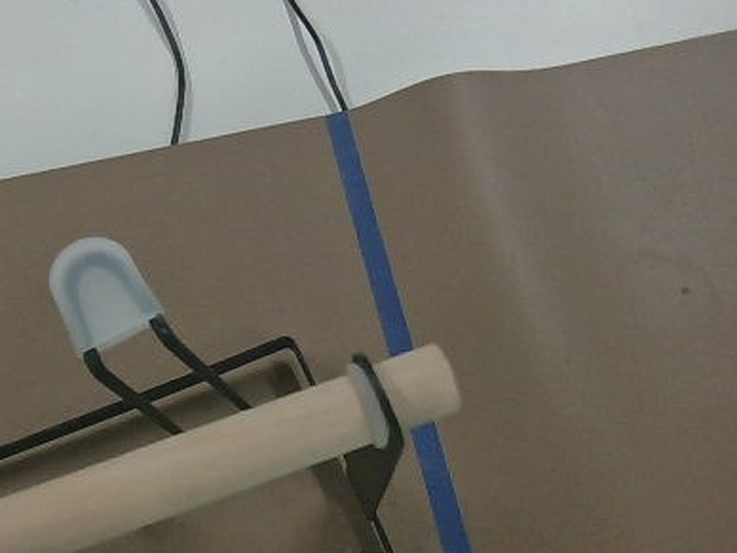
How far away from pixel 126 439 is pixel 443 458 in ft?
0.404

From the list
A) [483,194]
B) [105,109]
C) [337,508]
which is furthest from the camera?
[105,109]

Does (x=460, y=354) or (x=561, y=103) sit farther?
(x=561, y=103)

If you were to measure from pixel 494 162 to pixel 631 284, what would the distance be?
0.076 metres

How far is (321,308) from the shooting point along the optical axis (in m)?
0.362

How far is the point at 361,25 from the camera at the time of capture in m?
0.543

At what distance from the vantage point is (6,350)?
350 millimetres

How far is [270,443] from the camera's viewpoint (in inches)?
8.00

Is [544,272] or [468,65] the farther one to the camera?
[468,65]

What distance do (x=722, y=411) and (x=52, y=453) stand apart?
0.854ft

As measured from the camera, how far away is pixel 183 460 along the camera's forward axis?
203 mm

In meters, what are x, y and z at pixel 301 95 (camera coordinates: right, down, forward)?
(-0.040, -0.107, 0.523)

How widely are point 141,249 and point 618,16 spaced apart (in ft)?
1.125

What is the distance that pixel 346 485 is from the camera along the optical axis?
1.101ft

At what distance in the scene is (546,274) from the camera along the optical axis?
0.370 m

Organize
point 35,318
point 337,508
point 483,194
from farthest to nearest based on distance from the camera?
point 483,194 → point 35,318 → point 337,508

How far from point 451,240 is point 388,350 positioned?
55 millimetres

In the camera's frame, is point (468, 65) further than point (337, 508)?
Yes

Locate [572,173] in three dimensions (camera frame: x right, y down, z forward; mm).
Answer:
(87, -44, 388)

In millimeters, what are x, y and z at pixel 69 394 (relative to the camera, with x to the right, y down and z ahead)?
(-120, 47, 344)

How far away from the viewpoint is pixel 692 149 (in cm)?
39.5

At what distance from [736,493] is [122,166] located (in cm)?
28.0

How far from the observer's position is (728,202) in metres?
0.387
